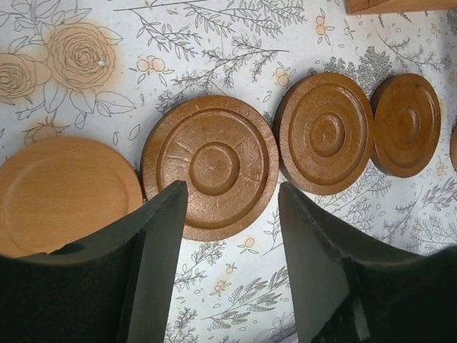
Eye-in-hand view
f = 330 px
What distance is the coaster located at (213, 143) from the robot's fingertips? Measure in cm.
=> 9.6 centimetres
